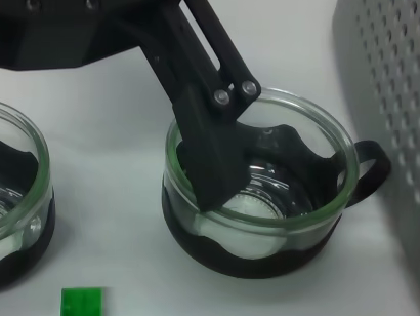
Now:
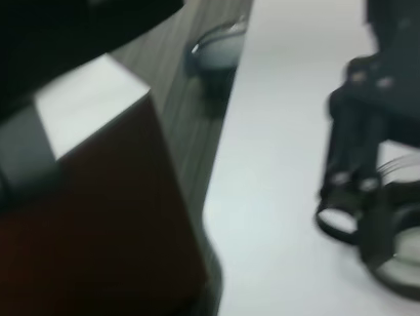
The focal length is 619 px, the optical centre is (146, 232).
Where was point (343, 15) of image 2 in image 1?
out of view
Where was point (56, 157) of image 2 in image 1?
out of view
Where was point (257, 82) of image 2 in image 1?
out of view
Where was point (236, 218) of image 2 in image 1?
out of view
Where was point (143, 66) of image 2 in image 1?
out of view
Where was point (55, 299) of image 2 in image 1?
out of view
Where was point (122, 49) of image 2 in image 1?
out of view
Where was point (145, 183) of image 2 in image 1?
out of view
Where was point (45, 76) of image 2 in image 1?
out of view
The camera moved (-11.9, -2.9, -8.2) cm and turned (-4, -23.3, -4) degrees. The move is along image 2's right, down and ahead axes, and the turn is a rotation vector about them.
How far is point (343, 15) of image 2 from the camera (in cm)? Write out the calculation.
In image 1: out of view, so can't triangulate
Depth by eye ≈ 48.0 cm
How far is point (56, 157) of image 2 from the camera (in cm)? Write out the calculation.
In image 1: out of view, so can't triangulate
Depth by eye ≈ 75.2 cm
